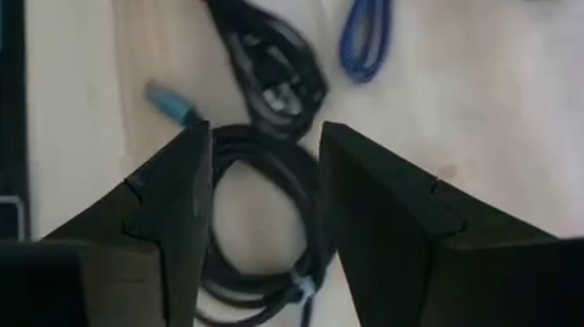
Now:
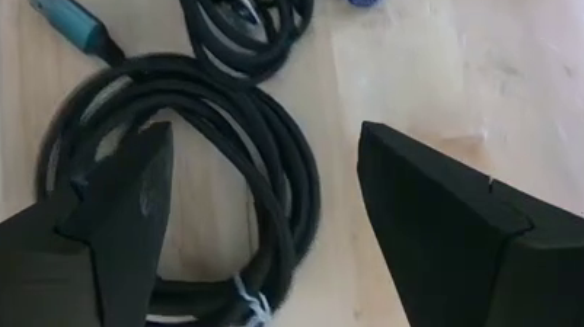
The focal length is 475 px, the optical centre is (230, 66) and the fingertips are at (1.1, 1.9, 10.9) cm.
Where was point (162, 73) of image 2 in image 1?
[234, 138]
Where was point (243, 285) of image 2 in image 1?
[296, 274]
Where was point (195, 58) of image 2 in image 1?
[253, 126]
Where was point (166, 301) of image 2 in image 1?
[241, 287]
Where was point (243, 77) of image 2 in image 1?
[286, 137]
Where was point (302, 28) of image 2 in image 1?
[322, 102]
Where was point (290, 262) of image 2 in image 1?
[325, 257]
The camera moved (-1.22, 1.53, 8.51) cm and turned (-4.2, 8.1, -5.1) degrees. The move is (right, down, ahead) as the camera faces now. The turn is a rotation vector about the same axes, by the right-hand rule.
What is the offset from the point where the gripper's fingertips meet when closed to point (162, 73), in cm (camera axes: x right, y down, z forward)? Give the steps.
Same point in image 1: (234, 138)
Lens distortion: small
Corrected for the turn = (234, 138) rotated by (4.2, -8.1, 5.1) degrees = (162, 100)
Disparity in y = 100 − 73 = 27 px
Pixels from centre = 100 − 66 = 34 px
Depth = (focal length × move down − pixels from centre × move ahead) / disparity = (475 × 1.53 − 34 × 8.51) / 27 = (726.75 − 289.34) / 27 = 437.41 / 27 = 16.2 cm
Right of the camera = (x − centre x) × depth / focal length = (162 − 230) × 16.2 / 475 = -2.3 cm
Down from the camera = (y − centre y) × depth / focal length = (73 − 66) × 16.2 / 475 = 0.2 cm
From the fingertips = (right, down, depth) − fingertips = (-2.3, 0.2, 16.2) − (1.1, 1.9, 10.9) = (-3.4, -1.7, 5.3) cm
Between the fingers? no
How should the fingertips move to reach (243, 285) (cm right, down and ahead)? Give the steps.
Same point in image 1: (296, 274)
Lens distortion: small
Corrected for the turn = (296, 274) rotated by (4.2, -8.1, 5.1) degrees = (211, 234)
Disparity in y = 234 − 285 = -51 px
Pixels from centre = 234 − 66 = 168 px
Depth = (focal length × move down − pixels from centre × move ahead) / disparity = (475 × 1.53 − 168 × 8.51) / (-51) = (726.75 − 1429.68) / (-51) = -702.93 / (-51) = 13.8 cm
Right of the camera = (x − centre x) × depth / focal length = (243 − 230) × 13.8 / 475 = 0.4 cm
Down from the camera = (y − centre y) × depth / focal length = (285 − 66) × 13.8 / 475 = 6.4 cm
From the fingertips = (right, down, depth) − fingertips = (0.4, 6.4, 13.8) − (1.1, 1.9, 10.9) = (-0.7, 4.5, 2.9) cm
Between the fingers? no
